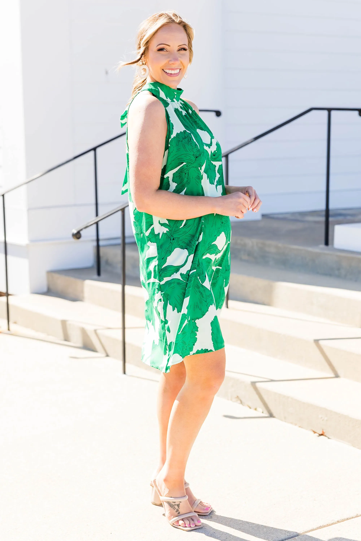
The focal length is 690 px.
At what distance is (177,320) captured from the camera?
7.09ft

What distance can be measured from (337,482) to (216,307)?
85 cm

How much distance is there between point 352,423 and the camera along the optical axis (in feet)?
9.13

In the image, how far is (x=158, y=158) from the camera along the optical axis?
82.3 inches

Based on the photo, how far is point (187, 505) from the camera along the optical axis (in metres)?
2.28

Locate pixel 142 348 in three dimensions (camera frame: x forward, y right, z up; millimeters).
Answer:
(2416, -133, -272)

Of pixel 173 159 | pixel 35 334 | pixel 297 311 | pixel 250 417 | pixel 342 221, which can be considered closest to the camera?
pixel 173 159

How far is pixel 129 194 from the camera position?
7.55ft

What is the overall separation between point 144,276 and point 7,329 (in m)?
3.06

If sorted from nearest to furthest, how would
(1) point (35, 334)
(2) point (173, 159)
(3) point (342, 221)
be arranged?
(2) point (173, 159), (1) point (35, 334), (3) point (342, 221)

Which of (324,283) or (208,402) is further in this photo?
(324,283)

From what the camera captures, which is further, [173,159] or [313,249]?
[313,249]

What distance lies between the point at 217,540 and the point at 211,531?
0.18ft

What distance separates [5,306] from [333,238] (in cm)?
253

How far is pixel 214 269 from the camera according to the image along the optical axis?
226 centimetres

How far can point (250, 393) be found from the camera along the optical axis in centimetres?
327

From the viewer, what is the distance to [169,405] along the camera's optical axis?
92.2 inches

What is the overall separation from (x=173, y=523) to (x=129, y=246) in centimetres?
371

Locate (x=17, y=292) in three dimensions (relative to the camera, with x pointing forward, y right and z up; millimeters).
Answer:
(5824, -1369, -186)

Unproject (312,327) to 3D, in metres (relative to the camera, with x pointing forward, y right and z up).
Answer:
(3.69, 0.70, -0.30)

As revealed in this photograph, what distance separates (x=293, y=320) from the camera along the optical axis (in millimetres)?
3863

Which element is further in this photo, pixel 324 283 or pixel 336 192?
pixel 336 192

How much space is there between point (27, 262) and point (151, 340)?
359 cm
